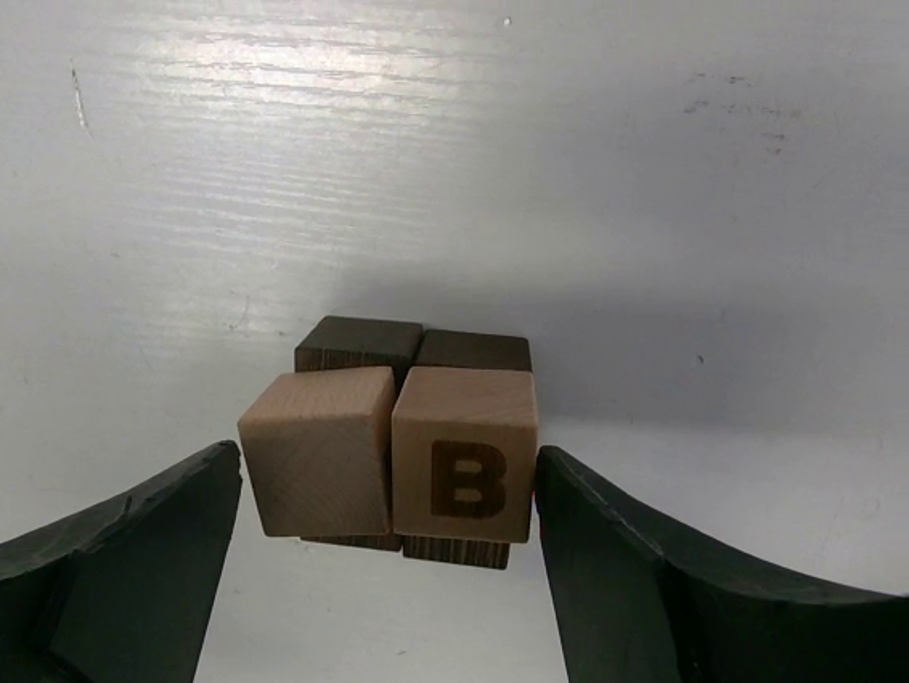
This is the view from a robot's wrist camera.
> Are my jaws positioned on the right of the light tan wooden cube near (317, 452)? Answer yes or no.
Yes
> To move the wood block tower near (392, 421) onto the spot where the light tan wooden cube near (317, 452) is, which way and how far in camera left/right, up/down and forward/back?
Left by 16 mm, down by 7 mm, forward by 4 mm
